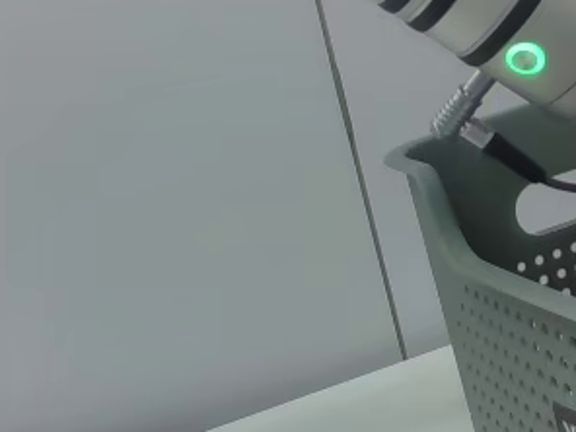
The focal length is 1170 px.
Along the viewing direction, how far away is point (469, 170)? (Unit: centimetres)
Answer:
~55.7 cm
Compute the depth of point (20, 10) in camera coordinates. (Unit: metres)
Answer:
~0.746 m
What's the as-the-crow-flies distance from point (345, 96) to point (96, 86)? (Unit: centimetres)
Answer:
~16.9 cm
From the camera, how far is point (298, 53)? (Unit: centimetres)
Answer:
~79.6 cm
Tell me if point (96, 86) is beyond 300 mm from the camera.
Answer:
yes
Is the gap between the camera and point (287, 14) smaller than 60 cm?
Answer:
no
